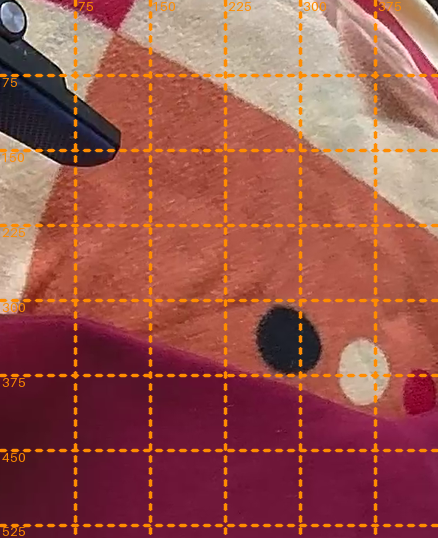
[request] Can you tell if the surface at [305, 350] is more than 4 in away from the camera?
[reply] Yep
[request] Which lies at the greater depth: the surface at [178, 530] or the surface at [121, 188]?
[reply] surface at [121, 188]
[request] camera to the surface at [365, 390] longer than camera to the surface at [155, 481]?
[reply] Yep
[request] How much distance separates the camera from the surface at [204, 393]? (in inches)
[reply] 6.3
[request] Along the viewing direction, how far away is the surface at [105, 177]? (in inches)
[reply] 6.5
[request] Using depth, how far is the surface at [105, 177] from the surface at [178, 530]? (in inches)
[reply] 5.0
